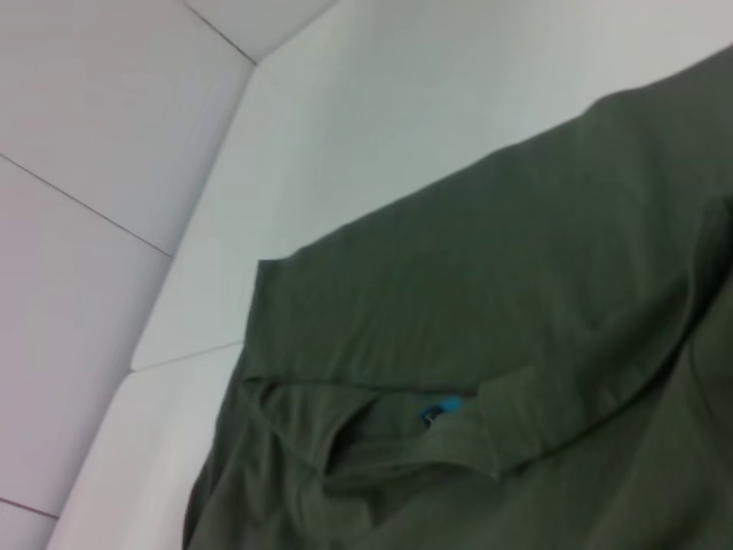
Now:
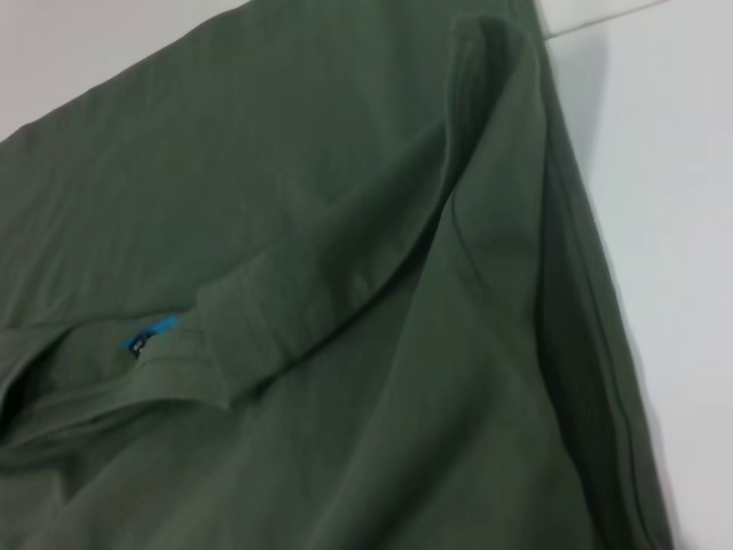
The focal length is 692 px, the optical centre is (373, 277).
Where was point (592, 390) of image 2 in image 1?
out of view
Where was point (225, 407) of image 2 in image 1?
[494, 476]
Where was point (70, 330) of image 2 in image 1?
[377, 394]
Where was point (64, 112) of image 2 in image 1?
[376, 218]
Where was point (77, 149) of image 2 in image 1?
[385, 249]
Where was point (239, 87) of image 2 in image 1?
[516, 213]
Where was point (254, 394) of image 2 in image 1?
[518, 470]
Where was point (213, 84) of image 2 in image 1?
[494, 208]
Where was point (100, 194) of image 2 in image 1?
[402, 288]
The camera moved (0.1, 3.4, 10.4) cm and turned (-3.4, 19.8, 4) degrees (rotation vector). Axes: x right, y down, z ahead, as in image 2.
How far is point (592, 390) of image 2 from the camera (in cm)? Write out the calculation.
Same point in image 1: out of view, so can't triangulate
Estimated depth ~ 23.5 cm
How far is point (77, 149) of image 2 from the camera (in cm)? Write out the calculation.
Same point in image 1: (385, 249)
Lens distortion: small
Without the rotation = (385, 249) rotated by (3.4, -19.8, -4) degrees = (133, 213)
Disparity in y = 213 - 149 = 64 px
Pixels from centre = 213 - 277 = -64 px
Depth = (focal length * move down - pixels from centre * move ahead) / disparity = (692 * 3.4 - (-64) * 10.4) / 64 = (2352.8 - (-665.6)) / 64 = 3018.4 / 64 = 47.2 cm
